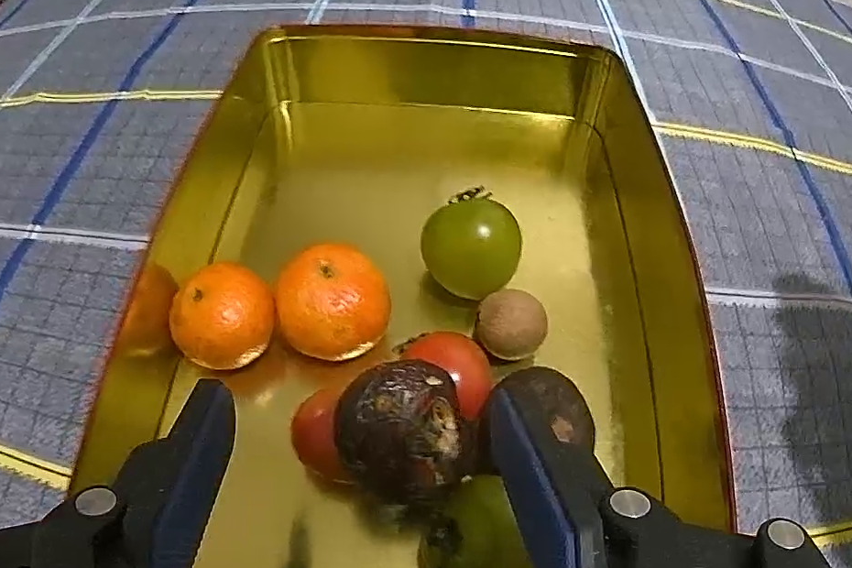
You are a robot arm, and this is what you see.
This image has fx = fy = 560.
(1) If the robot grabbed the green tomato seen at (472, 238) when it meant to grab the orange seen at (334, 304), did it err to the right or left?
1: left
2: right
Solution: 2
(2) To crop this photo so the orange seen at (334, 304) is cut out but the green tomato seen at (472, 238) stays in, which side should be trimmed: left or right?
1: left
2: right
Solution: 1
